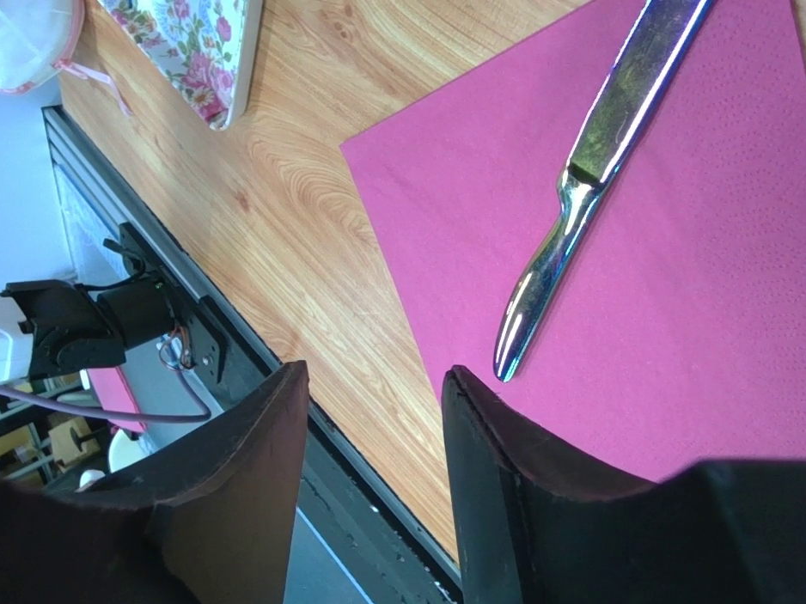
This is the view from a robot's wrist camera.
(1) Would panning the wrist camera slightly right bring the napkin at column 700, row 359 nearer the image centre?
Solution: yes
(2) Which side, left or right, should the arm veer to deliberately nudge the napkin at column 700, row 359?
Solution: right
